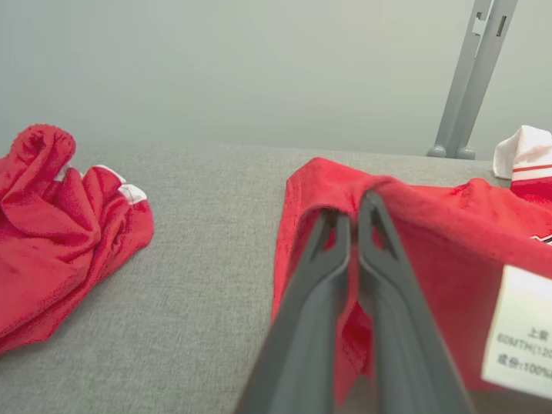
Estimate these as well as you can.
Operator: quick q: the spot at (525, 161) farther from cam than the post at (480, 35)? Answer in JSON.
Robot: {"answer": false}
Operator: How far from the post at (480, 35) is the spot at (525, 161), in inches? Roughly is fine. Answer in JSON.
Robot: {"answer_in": 15}
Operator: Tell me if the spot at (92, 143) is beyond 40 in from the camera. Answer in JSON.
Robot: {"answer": false}
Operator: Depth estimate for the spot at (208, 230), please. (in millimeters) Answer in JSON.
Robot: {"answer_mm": 304}
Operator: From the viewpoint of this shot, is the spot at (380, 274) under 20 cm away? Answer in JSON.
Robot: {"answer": true}
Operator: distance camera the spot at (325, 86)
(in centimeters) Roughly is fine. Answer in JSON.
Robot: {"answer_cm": 67}
